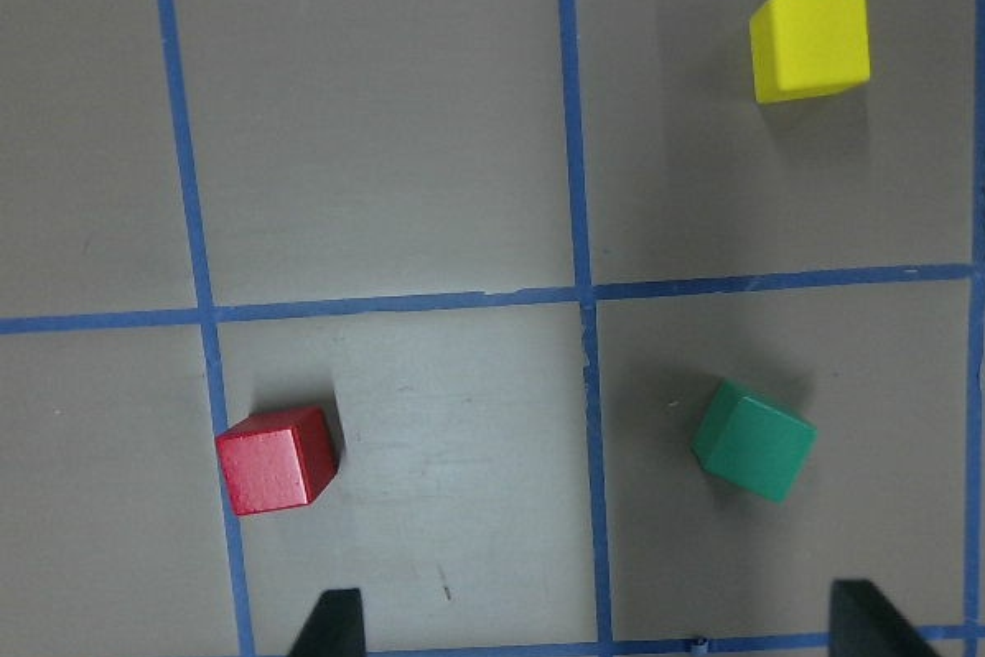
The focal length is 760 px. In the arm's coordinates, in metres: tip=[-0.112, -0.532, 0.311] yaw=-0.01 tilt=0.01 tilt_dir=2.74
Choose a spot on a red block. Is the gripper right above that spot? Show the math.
Red block: at (275, 456)
Going straight down, the gripper lands at: (561, 363)
Gap right in the image ~ -0.166 m
Gap up in the image ~ -0.044 m
Image right, in the arm's axes = (cos(yaw), sin(yaw)) = (cos(-0.01), sin(-0.01)) = (1.000, -0.010)
Image up, in the arm's axes = (-sin(yaw), cos(yaw)) = (0.010, 1.000)
Move = gap right * image right + gap up * image up = -0.166 * (1.000, -0.010) + (-0.044) * (0.010, 1.000) = (-0.166, -0.042) m
New position = tip + move = (-0.112, -0.532) + (-0.166, -0.042) = (-0.278, -0.574) m
Length of the move = sqrt((-0.166)**2 + (-0.042)**2) = 0.171 m
Lined up (within 0.02 m)? 0.171 >= 0.02, so no
